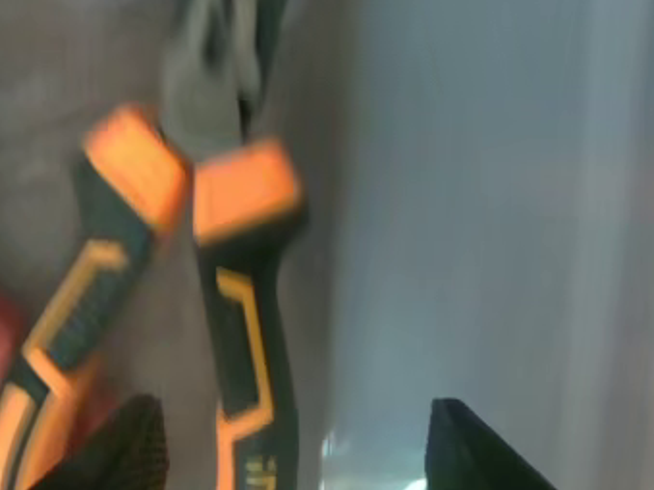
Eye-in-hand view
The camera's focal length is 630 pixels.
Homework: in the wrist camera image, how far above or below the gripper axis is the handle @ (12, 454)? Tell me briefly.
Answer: Looks like 20 millimetres down.
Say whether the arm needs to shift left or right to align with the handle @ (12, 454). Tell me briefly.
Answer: left
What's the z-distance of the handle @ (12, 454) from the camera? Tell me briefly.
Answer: Maybe 115 millimetres.
